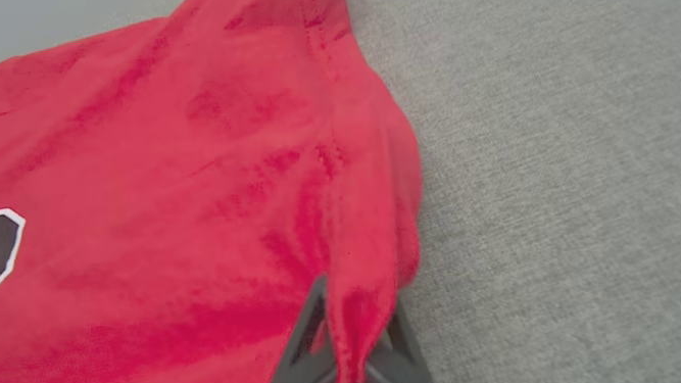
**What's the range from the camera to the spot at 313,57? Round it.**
18 centimetres

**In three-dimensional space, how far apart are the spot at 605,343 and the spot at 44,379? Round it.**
13 centimetres

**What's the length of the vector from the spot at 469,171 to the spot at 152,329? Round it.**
9 centimetres

